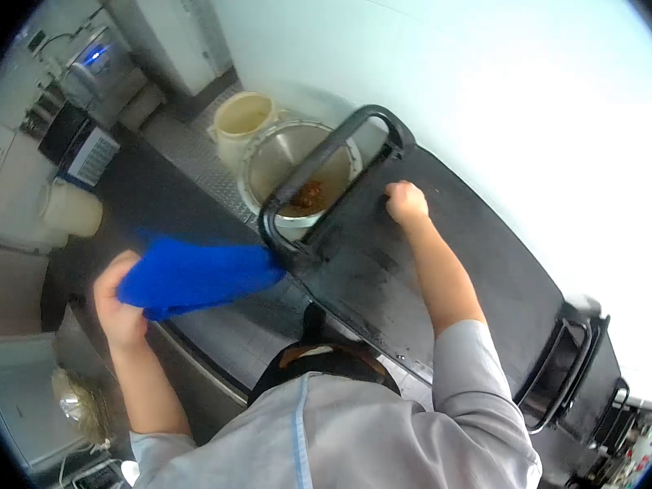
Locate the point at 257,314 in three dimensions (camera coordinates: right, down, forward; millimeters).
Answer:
(-373, 379, 1285)

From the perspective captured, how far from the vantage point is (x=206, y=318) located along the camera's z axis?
4.181 feet

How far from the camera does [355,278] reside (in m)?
0.580

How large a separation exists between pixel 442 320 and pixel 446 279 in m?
0.067

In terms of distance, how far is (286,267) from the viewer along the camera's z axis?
22.40 inches

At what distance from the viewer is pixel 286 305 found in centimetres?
135.3

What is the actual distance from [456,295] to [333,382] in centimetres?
23.0

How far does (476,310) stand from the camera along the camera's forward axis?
32.7 centimetres

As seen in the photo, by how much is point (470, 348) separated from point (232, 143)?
947 millimetres

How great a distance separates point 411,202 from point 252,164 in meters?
0.529

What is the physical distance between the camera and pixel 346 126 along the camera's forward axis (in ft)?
1.708

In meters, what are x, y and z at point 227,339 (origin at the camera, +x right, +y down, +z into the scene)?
(-0.575, 0.549, 1.310)

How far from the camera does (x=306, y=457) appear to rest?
0.164 meters

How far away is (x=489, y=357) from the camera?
244mm

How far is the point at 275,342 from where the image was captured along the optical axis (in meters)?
1.351

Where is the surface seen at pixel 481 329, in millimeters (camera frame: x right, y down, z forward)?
(214, 118, 285)

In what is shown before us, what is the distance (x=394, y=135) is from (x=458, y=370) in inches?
22.15
